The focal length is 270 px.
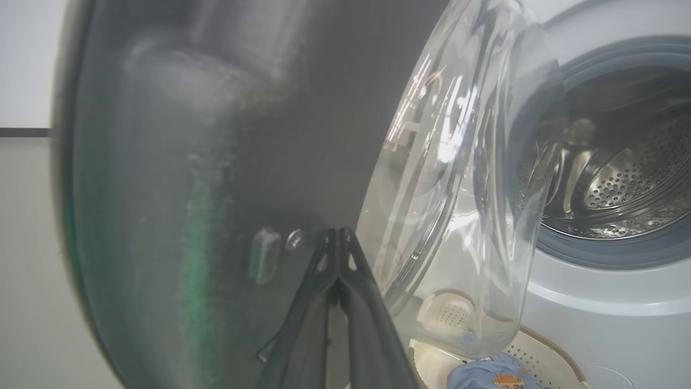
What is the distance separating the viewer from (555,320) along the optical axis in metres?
0.461

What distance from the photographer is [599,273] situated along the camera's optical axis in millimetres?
414

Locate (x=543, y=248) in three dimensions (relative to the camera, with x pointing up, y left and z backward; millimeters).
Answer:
(-101, -337, -448)

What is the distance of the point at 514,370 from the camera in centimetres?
45.0

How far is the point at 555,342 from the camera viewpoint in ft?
1.558

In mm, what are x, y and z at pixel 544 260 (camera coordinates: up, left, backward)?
(-123, -344, -453)

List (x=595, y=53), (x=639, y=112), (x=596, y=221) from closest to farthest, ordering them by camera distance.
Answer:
(x=595, y=53), (x=639, y=112), (x=596, y=221)

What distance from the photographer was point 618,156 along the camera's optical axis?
1.858 feet

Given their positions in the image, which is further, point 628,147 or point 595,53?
point 628,147

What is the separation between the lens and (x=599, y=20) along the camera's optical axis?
1.000 ft

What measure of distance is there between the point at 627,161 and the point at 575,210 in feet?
0.519

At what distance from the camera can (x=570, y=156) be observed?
24.56 inches

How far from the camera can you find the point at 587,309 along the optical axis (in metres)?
0.427

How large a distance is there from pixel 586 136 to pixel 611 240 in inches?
12.07

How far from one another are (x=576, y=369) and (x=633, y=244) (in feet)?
0.851

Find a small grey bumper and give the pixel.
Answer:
[265, 255]

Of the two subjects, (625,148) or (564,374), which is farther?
(625,148)

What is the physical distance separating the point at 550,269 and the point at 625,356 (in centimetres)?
18.7
